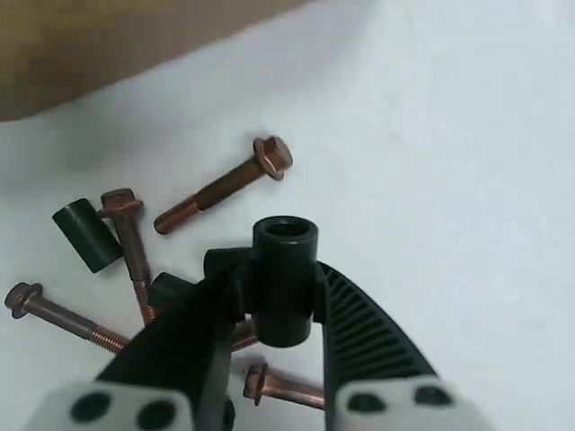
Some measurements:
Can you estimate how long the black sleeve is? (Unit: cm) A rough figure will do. 4
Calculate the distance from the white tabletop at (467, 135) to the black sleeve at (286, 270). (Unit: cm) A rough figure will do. 9
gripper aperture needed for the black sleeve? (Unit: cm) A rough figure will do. 2
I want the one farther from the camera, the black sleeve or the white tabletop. white tabletop
